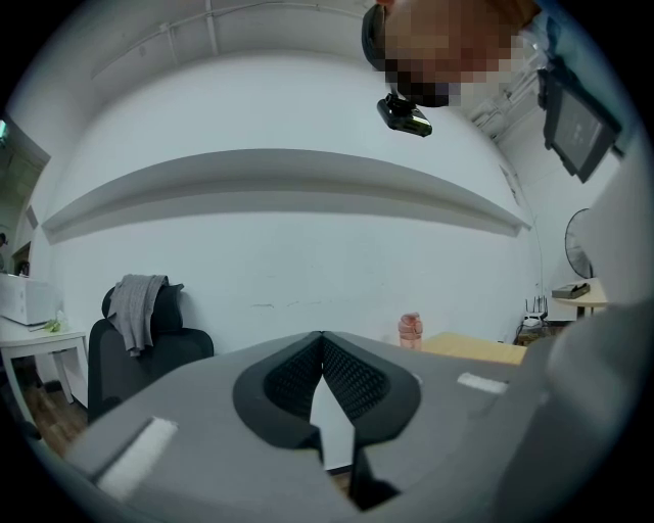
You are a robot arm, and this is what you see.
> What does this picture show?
A fisheye view of a white-walled room with a black chair that has a grey cloth draped over it, a pink bottle, a grey surface with dark gripper-like parts in front, and a person with a blurred face at the top.
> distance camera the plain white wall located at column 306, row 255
Maybe 562 millimeters.
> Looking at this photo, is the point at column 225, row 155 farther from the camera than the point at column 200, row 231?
no
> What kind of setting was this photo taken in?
It was taken indoors, in a room with plain white walls.
